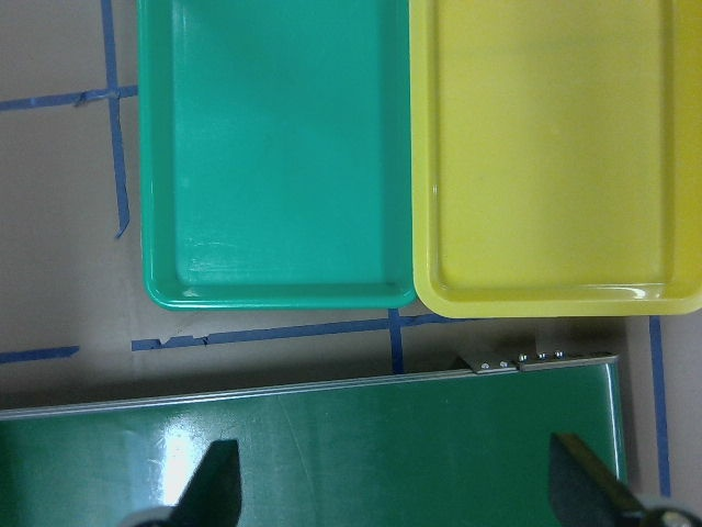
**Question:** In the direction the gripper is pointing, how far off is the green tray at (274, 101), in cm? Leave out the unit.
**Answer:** 32.9

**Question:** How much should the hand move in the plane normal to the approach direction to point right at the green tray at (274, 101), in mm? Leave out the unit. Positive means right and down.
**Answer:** -85, -171

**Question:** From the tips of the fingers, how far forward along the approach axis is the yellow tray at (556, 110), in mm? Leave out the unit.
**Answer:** 320

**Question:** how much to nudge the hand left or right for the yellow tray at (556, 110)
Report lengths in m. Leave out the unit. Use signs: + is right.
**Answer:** 0.170

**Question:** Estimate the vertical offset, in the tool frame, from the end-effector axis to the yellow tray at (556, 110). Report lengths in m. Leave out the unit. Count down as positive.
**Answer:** -0.162

